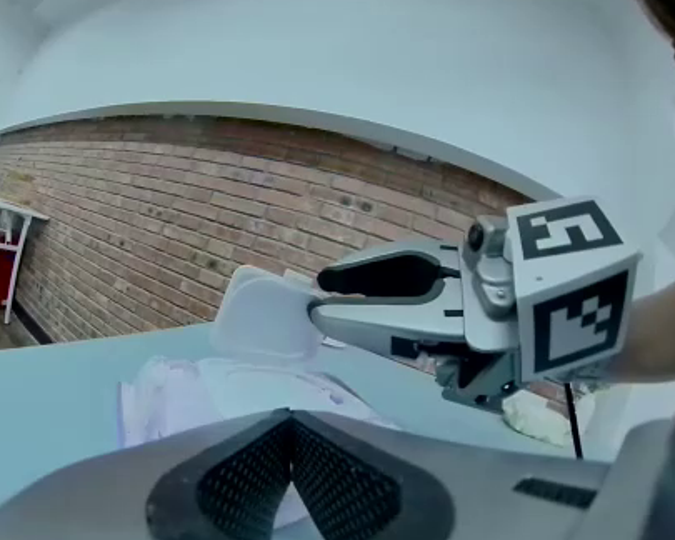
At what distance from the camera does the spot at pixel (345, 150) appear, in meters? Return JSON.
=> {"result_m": 0.867}
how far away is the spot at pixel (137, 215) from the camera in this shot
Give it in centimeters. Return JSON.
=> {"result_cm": 89.5}
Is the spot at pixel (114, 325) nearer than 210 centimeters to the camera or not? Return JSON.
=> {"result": true}
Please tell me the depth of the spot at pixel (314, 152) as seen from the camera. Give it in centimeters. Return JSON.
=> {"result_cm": 87.3}
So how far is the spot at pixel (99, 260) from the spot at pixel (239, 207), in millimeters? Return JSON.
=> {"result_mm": 803}
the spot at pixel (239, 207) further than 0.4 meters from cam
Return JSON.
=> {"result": true}
